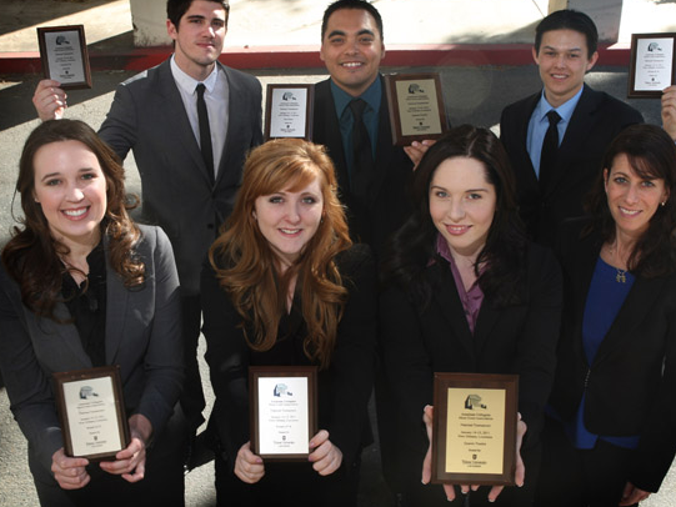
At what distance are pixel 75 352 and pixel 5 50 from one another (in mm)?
7753

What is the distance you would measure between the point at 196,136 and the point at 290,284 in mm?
1362

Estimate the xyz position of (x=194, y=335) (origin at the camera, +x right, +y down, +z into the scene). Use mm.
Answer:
(-812, 463, 4288)

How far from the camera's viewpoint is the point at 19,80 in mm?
9174

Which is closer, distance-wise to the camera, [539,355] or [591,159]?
[539,355]

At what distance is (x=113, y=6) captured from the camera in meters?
11.1

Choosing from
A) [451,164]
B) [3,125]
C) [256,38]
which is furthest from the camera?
[256,38]

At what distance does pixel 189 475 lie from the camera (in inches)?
159

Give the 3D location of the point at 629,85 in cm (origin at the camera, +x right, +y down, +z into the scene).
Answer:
(156, -90, 402)

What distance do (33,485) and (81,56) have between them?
2.31 meters

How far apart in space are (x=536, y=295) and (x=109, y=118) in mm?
2481

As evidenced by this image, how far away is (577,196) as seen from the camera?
376cm

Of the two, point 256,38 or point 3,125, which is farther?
point 256,38

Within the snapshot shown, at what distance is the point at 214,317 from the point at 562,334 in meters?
1.48

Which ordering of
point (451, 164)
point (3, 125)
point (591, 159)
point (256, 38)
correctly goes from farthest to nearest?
1. point (256, 38)
2. point (3, 125)
3. point (591, 159)
4. point (451, 164)

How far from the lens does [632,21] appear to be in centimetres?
1004

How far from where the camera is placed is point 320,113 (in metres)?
4.10

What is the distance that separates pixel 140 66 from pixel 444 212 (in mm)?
7306

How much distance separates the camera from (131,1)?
9316 mm

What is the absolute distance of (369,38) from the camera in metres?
4.02

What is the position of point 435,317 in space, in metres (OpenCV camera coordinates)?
(0.39, 0.26, 3.03)

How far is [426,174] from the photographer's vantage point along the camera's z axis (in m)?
3.07

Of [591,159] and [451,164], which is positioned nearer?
[451,164]
